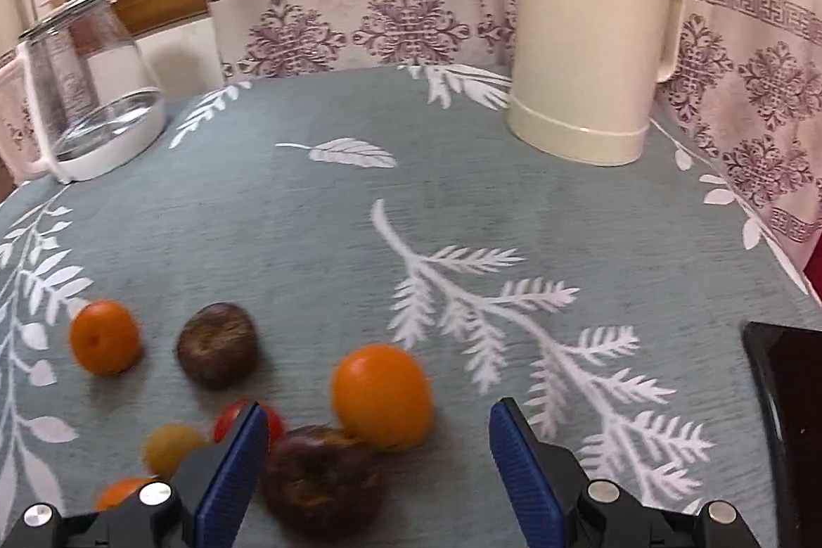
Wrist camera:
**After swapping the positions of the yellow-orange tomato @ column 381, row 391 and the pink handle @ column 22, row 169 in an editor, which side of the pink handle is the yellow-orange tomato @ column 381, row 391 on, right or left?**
left

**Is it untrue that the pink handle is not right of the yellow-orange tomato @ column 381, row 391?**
no

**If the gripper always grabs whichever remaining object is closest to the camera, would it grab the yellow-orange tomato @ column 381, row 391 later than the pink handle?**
no

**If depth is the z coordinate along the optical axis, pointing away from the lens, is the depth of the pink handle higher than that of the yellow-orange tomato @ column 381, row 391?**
yes

